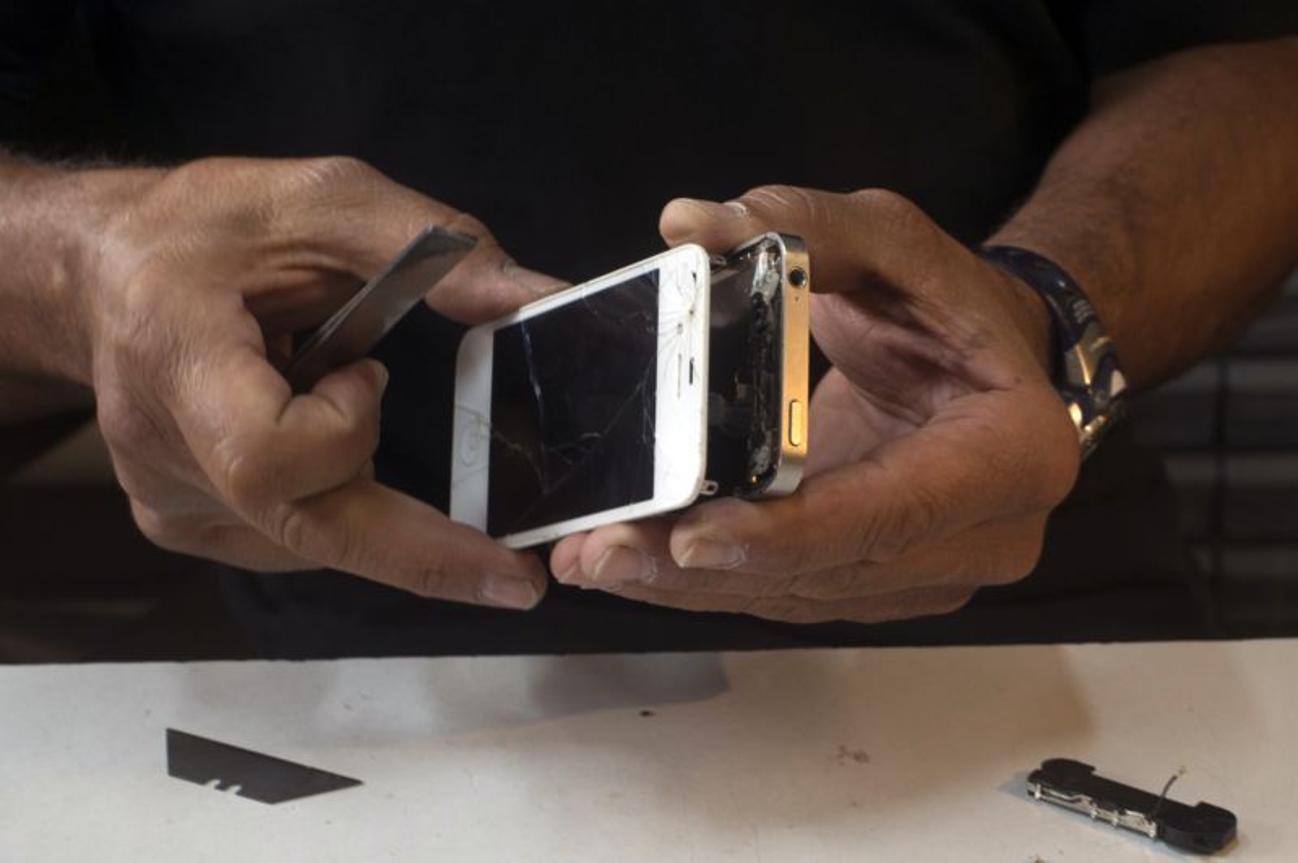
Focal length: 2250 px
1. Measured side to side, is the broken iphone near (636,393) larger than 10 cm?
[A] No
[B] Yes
A
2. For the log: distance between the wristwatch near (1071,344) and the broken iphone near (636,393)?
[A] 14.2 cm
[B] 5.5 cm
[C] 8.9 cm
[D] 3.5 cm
A
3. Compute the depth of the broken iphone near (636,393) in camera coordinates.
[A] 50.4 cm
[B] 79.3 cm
A
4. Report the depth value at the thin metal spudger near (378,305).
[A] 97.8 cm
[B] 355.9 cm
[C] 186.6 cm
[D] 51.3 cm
D
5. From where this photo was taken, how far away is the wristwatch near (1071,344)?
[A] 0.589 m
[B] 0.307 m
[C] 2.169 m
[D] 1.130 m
A
